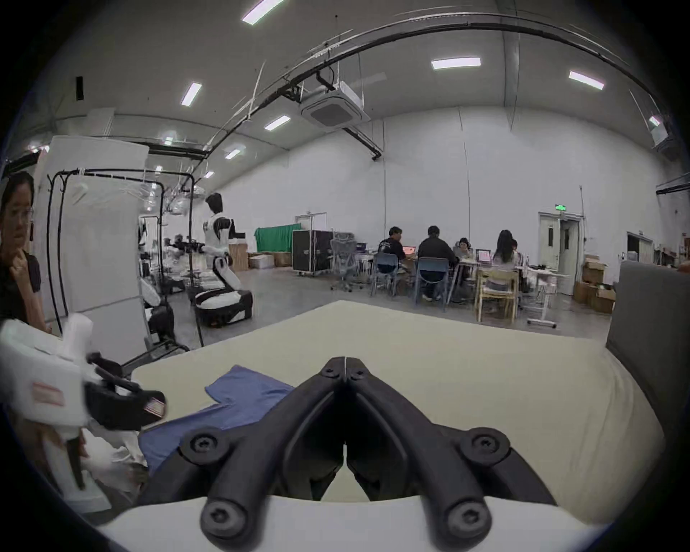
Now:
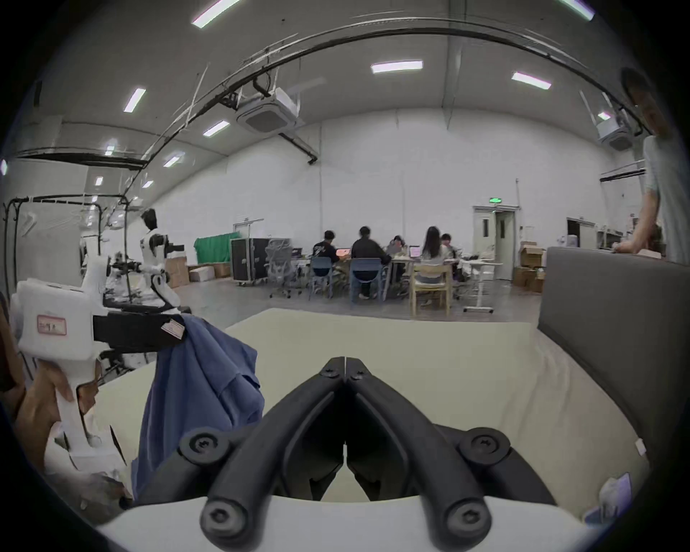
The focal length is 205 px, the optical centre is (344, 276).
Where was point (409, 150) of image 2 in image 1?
[475, 149]
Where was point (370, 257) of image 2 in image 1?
[438, 257]
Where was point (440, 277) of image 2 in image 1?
[508, 285]
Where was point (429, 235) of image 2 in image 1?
[502, 239]
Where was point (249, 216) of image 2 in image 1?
[312, 208]
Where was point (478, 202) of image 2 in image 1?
[544, 209]
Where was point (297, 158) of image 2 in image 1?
[361, 153]
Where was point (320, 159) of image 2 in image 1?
[383, 155]
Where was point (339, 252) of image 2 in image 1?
[404, 250]
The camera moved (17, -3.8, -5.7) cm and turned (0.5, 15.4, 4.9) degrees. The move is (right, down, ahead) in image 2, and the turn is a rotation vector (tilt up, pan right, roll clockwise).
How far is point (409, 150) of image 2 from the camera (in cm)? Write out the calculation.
In image 1: (475, 149)
Lens distortion: too large to triangulate
Depth by eye ≈ 521.1 cm
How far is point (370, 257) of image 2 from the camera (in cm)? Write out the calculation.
In image 1: (438, 257)
Lens distortion: small
Corrected for the turn = (438, 257) rotated by (-0.5, -15.4, -4.9) degrees = (376, 255)
Disparity in x = 376 - 370 = 6 px, too small to triangulate
Depth by eye ≈ 307.5 cm
